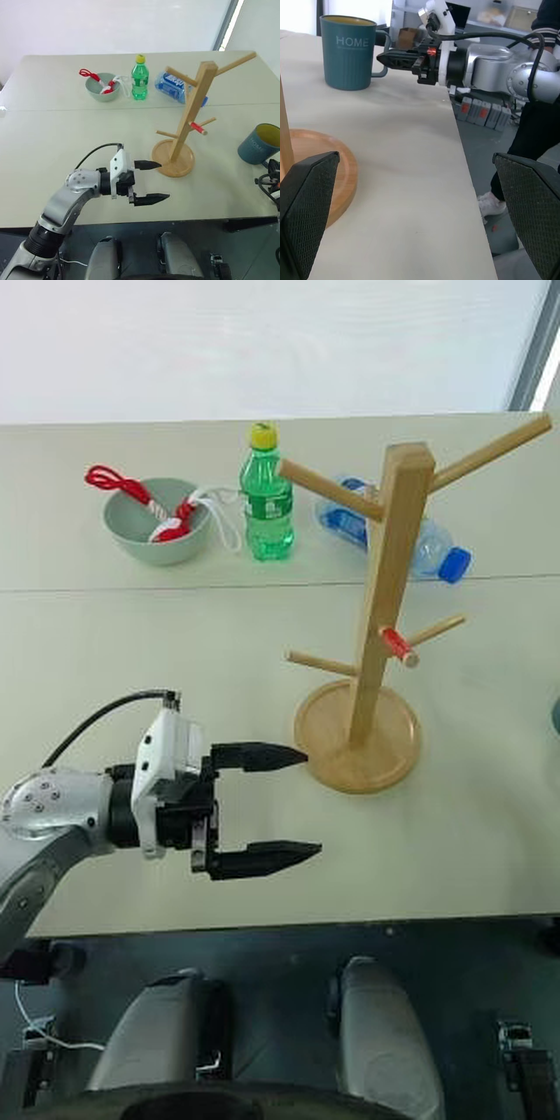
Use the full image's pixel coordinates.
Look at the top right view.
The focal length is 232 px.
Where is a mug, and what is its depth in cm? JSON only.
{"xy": [348, 52], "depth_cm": 33.8}
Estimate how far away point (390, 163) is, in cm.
24.6
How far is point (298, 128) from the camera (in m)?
0.27
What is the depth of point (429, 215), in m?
0.20
